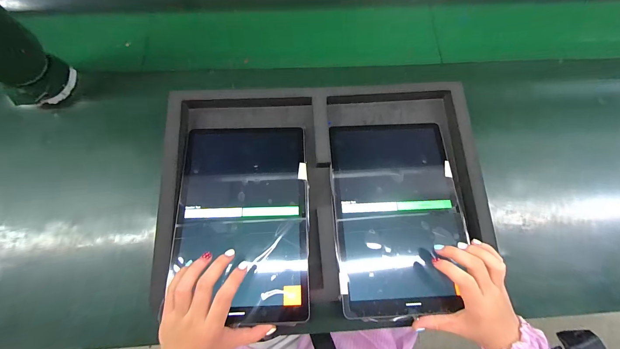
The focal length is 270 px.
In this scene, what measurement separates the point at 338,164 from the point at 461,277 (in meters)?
0.196

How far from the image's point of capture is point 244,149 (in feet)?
1.283

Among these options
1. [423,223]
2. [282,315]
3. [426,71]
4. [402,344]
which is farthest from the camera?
[426,71]

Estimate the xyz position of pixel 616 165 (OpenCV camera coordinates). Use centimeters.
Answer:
(49.2, -1.4, 43.7)

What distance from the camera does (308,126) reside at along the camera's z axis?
39.9cm

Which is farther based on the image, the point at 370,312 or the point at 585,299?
the point at 585,299

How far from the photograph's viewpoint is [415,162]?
0.387 meters

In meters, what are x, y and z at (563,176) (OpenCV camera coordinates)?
(0.395, 0.003, 0.424)

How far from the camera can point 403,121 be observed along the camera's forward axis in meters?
0.411

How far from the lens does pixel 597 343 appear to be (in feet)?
0.867

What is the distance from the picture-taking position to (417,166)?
15.10 inches

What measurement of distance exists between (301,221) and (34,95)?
0.419 metres

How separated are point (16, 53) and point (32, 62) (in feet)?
0.064

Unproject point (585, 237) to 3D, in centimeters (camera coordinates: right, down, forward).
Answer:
(39.1, 9.0, 38.7)

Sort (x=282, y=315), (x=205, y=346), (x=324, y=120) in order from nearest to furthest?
(x=205, y=346) → (x=282, y=315) → (x=324, y=120)

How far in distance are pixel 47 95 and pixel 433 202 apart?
1.856ft

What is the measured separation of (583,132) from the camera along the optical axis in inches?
17.82

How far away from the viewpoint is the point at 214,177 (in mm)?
371

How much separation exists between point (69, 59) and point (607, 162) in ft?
2.794

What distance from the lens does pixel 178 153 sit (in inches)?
14.61

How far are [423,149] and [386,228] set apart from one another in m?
0.131

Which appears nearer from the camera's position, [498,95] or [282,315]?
[282,315]
